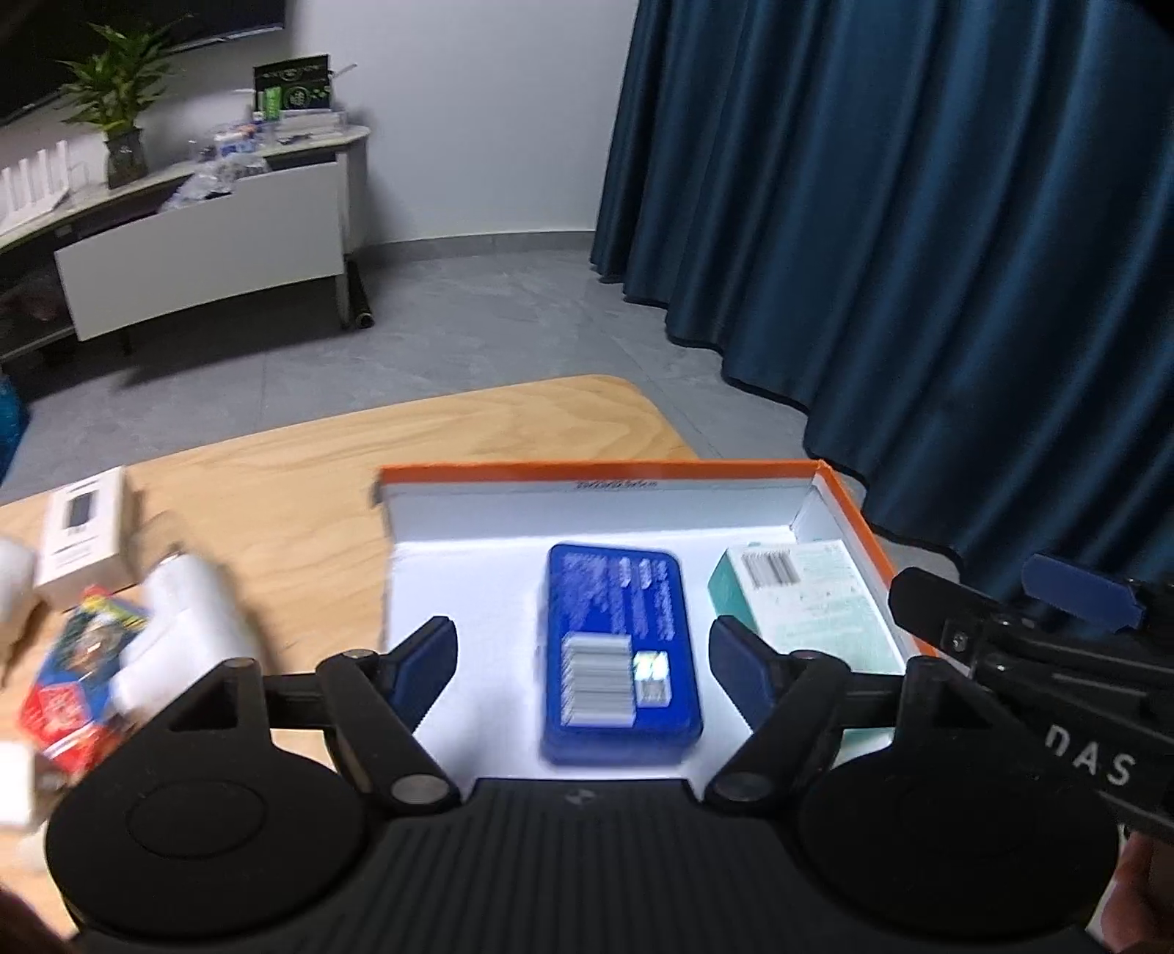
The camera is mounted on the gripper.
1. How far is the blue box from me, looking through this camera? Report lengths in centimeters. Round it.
20
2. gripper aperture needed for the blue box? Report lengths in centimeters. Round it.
6
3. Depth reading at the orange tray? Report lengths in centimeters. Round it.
25
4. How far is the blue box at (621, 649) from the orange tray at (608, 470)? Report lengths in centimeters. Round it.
9
